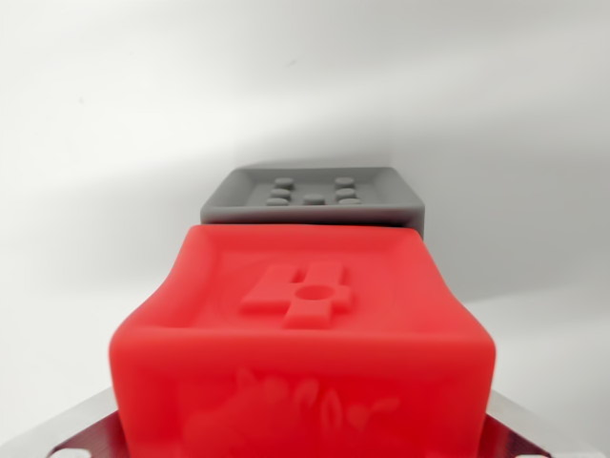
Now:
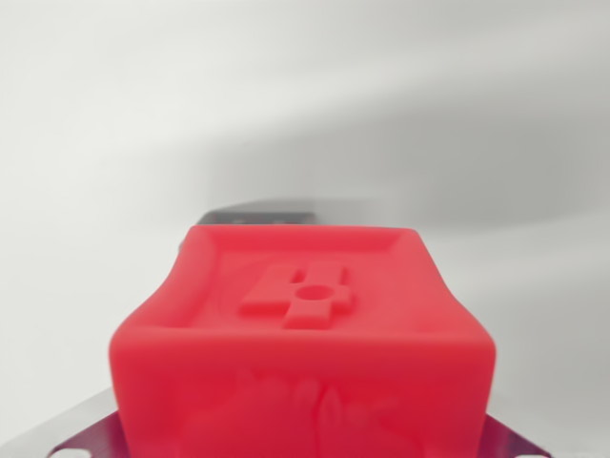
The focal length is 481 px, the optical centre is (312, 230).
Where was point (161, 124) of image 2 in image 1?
[164, 35]
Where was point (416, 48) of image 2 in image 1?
out of view
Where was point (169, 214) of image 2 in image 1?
[178, 174]
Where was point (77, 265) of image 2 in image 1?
[47, 252]
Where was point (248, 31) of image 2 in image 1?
out of view
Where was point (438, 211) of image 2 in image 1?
[576, 161]
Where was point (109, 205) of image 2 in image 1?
[90, 162]
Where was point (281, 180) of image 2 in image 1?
[343, 120]
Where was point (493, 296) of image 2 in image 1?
out of view
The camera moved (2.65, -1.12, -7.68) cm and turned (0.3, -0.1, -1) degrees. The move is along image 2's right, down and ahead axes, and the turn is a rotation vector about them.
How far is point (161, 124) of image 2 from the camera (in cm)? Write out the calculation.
Match in image 1: (164, 35)
Lens distortion: small
Corrected for the turn = (164, 35) rotated by (-0.3, 0.1, 1) degrees = (169, 35)
Parallax in y = 35 - 124 = -89 px
Pixels from centre = 35 - 230 = -195 px
Depth = (focal length * move down - pixels from centre * move ahead) / parallax = (481 * (-1.12) - (-195) * (-7.68)) / (-89) = (-538.72 - 1497.6) / (-89) = -2036.32 / (-89) = 22.9 cm
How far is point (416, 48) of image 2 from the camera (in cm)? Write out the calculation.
Match in image 1: out of view, so can't triangulate
Estimated depth ~ 21.9 cm
